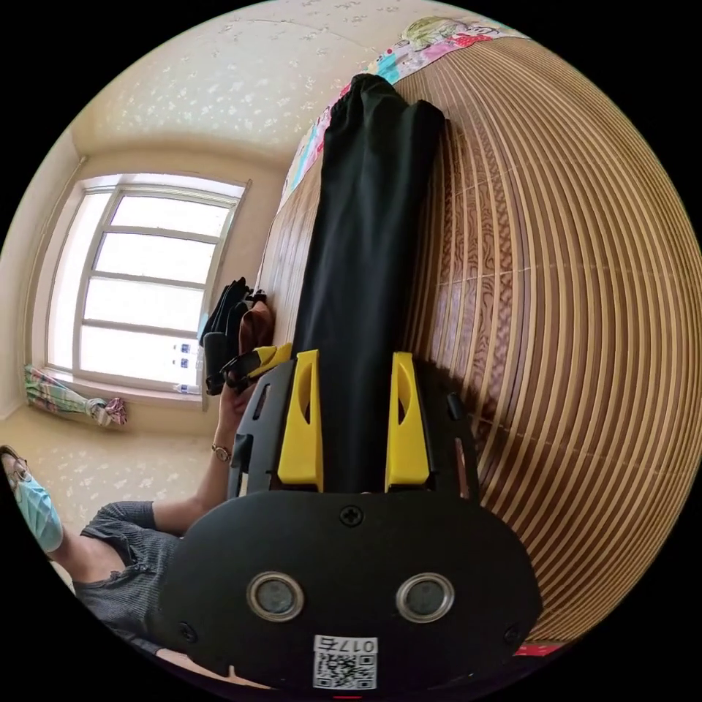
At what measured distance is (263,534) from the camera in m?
0.04

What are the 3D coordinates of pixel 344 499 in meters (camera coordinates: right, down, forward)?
(-0.002, 0.037, 0.048)

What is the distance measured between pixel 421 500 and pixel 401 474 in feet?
0.05

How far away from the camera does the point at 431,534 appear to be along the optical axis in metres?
0.04

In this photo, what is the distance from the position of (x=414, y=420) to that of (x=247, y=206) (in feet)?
7.20

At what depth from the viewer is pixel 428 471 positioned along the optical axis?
0.200ft

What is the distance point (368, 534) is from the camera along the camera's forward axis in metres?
0.04

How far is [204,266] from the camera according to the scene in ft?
4.87

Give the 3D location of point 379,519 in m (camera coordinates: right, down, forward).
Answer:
(0.007, 0.041, 0.044)

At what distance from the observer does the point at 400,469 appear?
0.06 metres

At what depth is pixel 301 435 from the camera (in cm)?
7.2

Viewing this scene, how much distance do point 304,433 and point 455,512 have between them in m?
0.06

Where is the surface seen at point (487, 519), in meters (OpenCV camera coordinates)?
(0.039, 0.045, 0.040)

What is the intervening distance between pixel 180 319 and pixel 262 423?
2050 mm

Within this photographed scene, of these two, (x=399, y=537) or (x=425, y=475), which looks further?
(x=425, y=475)

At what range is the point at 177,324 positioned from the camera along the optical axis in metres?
1.43

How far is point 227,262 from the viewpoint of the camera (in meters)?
1.45

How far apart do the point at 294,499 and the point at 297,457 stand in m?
0.02
